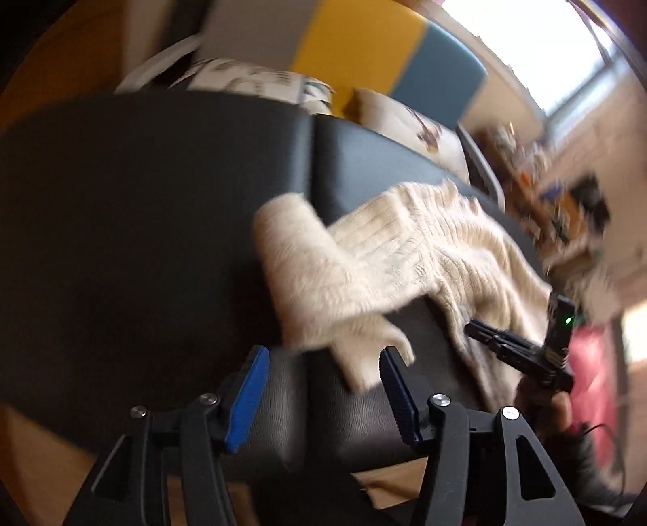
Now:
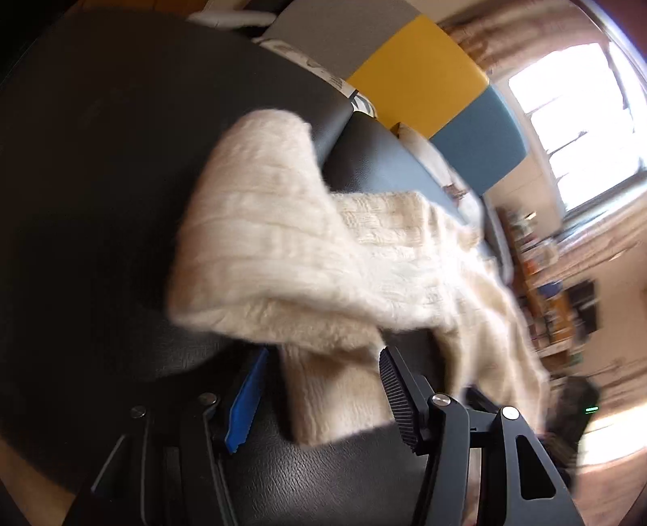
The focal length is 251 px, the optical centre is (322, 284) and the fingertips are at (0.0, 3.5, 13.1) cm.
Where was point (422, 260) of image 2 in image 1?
[405, 245]
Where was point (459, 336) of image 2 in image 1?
[447, 292]
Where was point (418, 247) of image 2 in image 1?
[399, 236]
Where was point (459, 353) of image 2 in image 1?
[451, 304]
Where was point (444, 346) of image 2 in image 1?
[438, 301]
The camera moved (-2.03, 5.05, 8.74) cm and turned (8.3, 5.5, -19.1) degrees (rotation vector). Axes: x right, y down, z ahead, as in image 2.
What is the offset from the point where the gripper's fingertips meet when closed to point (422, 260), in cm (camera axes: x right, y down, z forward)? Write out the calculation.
Match in image 1: (405, 245)
Lens distortion: small
Without the rotation = (405, 245) rotated by (-8.3, -5.5, 19.1) degrees = (381, 306)
Shift in y = 306 - 260 = 46 px
Pixels from centre = 306 - 284 = 22 px
Depth = (focal length · move down - pixels from centre · move ahead) / shift = (251 · 5.05 - 22 · 8.74) / 46 = (1267.55 - 192.28) / 46 = 1075.27 / 46 = 23.4 cm
Right of the camera ≈ 10.0 cm
Down from the camera ≈ -2.4 cm
Offset = (right, down, depth) - fingertips = (10.0, -2.4, 23.4) - (0.0, 3.5, 13.1) = (10.0, -5.9, 10.3) cm
If I closed now, would that point be between the fingertips? no
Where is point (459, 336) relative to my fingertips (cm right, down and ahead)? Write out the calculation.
Match in image 1: (447, 292)
Lens distortion: too large to triangulate
Depth by eye ≈ 23.2 cm
Right of the camera ≈ 14.5 cm
Down from the camera ≈ 5.5 cm
Offset = (right, down, depth) - fingertips = (14.5, 5.5, 23.2) - (0.0, 3.5, 13.1) = (14.5, 2.0, 10.1) cm
If I closed now, would that point be between the fingertips? no
